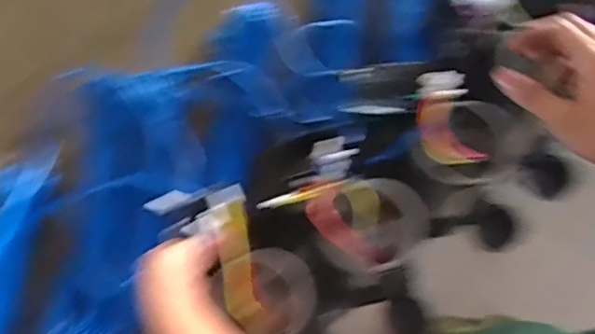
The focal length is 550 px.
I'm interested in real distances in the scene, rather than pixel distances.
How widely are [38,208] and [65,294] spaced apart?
0.366 ft

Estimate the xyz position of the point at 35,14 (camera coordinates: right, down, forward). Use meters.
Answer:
(-0.587, -0.342, 1.243)

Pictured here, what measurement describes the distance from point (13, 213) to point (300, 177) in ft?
1.156

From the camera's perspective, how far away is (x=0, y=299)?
64.8cm

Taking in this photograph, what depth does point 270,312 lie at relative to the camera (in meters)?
0.516

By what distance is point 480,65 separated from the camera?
2.430ft

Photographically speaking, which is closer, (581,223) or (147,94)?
(581,223)

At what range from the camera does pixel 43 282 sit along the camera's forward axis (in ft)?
2.179

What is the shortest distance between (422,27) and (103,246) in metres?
0.505

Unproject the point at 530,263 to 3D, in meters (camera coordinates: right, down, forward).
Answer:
(0.294, 0.122, 0.699)

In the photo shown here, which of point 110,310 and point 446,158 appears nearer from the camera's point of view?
point 446,158

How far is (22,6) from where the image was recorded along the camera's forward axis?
1227 millimetres

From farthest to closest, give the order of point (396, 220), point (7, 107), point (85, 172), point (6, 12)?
1. point (7, 107)
2. point (6, 12)
3. point (85, 172)
4. point (396, 220)

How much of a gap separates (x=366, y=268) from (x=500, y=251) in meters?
0.272

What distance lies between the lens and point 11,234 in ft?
2.185

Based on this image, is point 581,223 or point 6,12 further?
point 6,12

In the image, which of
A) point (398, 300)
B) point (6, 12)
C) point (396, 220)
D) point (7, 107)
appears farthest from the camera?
point (7, 107)

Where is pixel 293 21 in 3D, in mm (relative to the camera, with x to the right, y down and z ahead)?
(-5, -189, 723)

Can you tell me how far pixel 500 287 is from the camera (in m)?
0.720

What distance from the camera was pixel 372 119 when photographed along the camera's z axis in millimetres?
635

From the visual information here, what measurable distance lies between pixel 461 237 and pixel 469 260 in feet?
0.112

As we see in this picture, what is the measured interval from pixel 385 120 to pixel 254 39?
0.226 m

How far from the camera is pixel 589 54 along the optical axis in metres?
0.422
